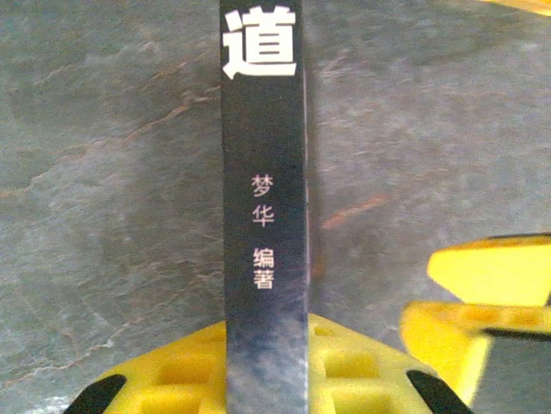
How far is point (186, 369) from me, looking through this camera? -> 7.3cm
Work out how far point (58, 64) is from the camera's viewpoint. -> 14.6cm
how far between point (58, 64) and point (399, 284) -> 22.6cm
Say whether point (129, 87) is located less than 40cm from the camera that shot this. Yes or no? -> Yes
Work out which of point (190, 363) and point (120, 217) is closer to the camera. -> Point (190, 363)
